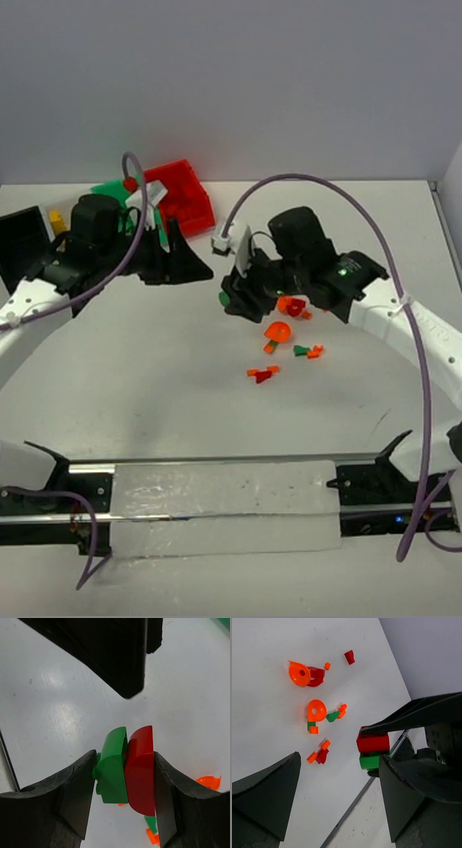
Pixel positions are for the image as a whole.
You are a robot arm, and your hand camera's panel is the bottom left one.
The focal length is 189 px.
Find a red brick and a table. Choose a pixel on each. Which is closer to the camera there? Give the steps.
Red brick: at (140, 769), depth ≈ 11.8 cm
Table: at (45, 714), depth ≈ 35.9 cm
Comparison: 11.8 < 35.9
Closer: red brick
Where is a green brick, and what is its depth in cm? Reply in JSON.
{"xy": [112, 767], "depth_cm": 12.0}
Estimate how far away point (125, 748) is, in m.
0.13
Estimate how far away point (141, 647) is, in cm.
8.0
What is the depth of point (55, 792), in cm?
7.2
